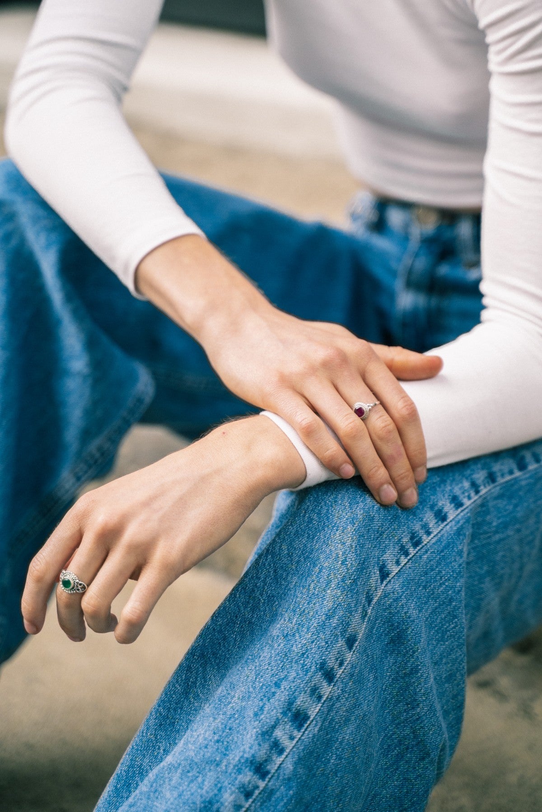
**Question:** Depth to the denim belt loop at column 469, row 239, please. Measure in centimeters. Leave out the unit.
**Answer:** 107.0

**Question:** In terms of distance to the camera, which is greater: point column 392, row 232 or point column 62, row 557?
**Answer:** point column 392, row 232

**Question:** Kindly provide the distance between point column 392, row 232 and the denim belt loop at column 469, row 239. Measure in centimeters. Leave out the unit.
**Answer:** 9.1

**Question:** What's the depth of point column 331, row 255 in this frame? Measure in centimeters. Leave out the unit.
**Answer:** 113.3

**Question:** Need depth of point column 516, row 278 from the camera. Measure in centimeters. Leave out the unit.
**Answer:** 87.4

